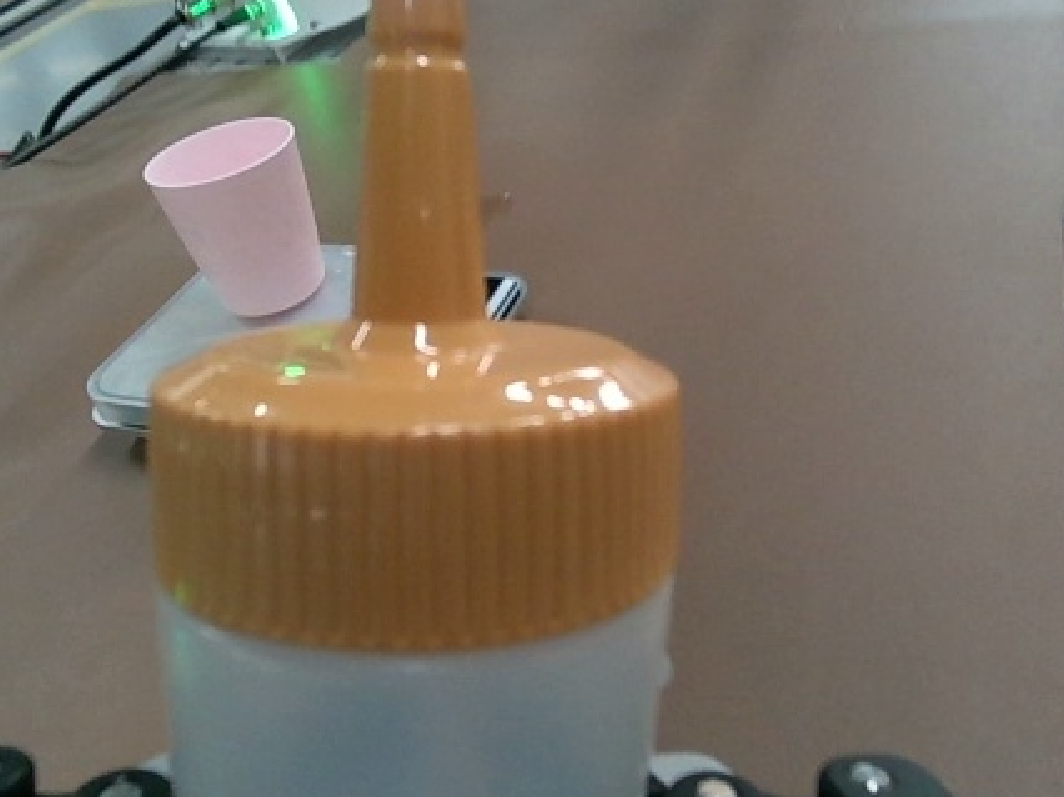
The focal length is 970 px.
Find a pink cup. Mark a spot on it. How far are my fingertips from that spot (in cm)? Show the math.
Where the fingertips would meet: at (460, 706), depth: about 16.4 cm
Pink cup: at (231, 186), depth: about 44.7 cm
Forward = object depth - fingertip depth = 44.7 - 16.4 = 28.3 cm
Right of the fingertips: about -12.5 cm
Down from the fingertips: about -13.8 cm
Total distance = sqrt(forward^2 + right^2 + down^2) = sqrt(28.3^2 + (-12.5)^2 + (-13.8)^2) = 33.9 cm
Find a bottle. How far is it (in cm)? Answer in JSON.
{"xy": [420, 493], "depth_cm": 7.1}
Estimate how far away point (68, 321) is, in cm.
62.6
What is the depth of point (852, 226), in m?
0.523
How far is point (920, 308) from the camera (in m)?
0.457
